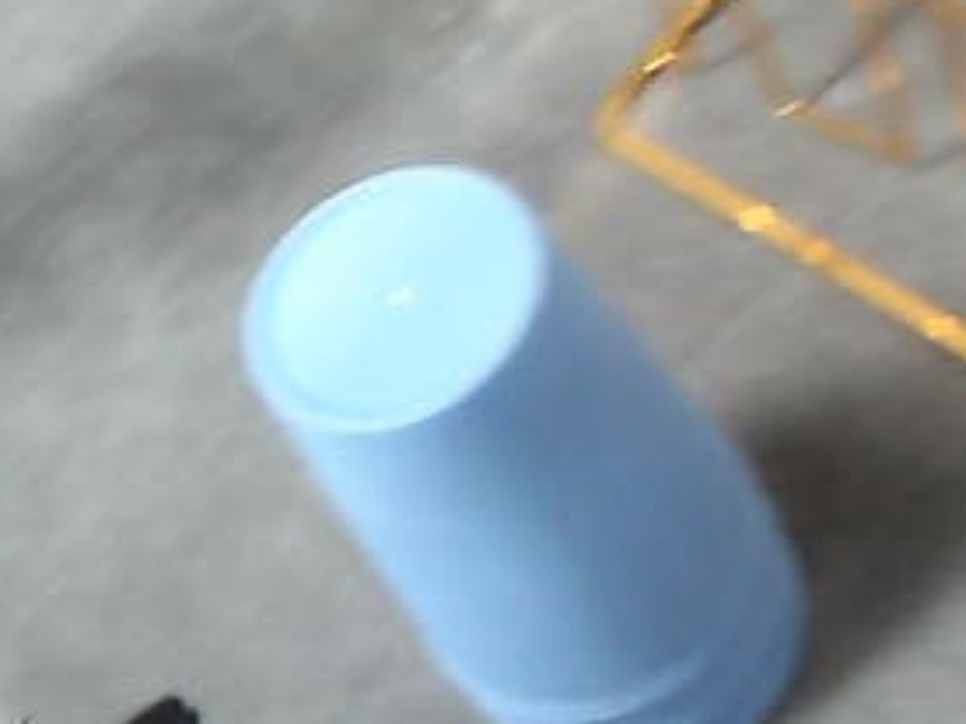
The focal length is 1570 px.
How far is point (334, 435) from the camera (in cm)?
27.0
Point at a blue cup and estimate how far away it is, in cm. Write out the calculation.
Location: (582, 547)
Endpoints: (393, 590), (656, 364)
Apparent span = √((656 − 393)² + (590 − 364)²) = 347 px
True span ≈ 6.8 cm
Distance from the camera = focal length × true span ÷ apparent span = 1570 × 6.8 ÷ 347 = 30.8 cm
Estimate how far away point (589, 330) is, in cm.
28.5
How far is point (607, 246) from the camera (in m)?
0.46
